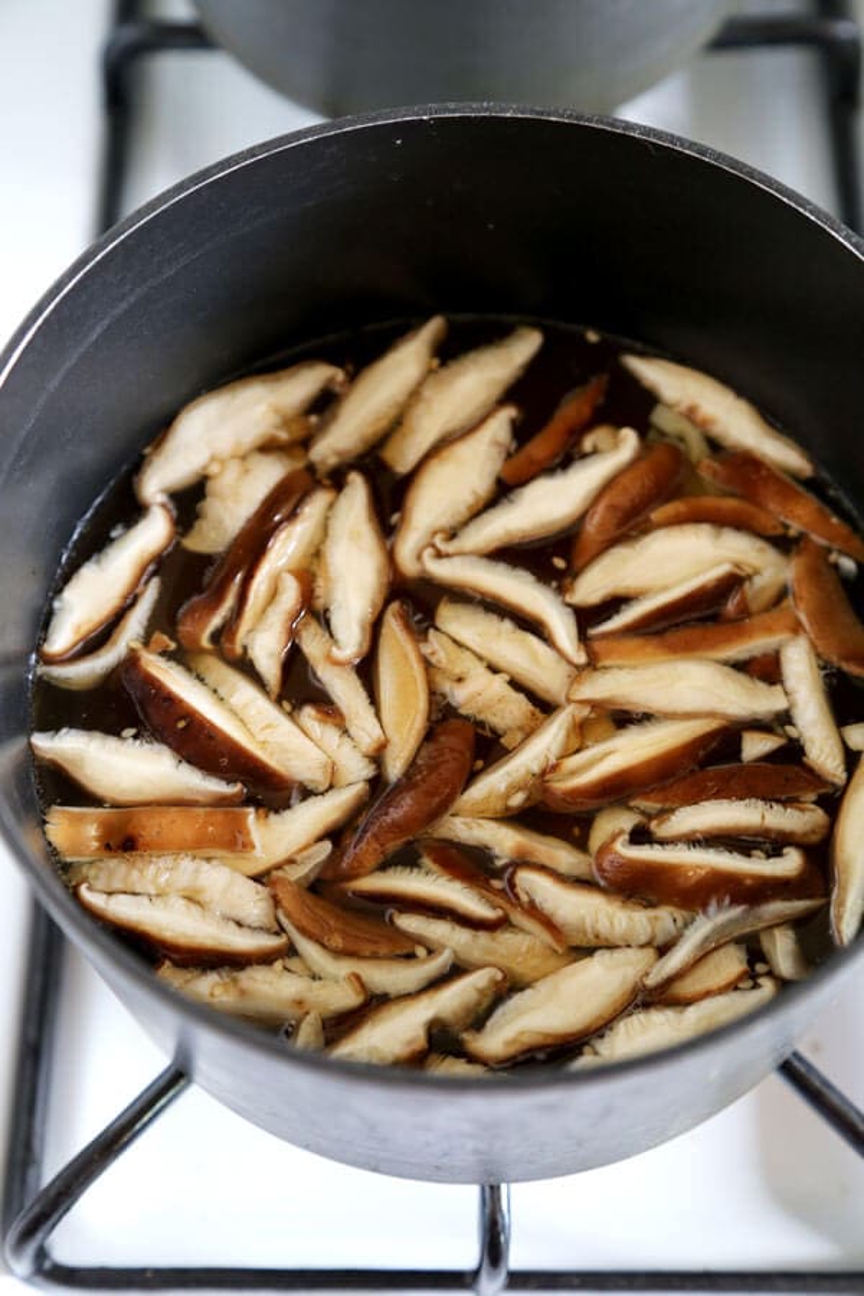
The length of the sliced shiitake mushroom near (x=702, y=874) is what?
It's 47mm long.

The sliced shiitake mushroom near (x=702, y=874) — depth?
Roughly 470mm.

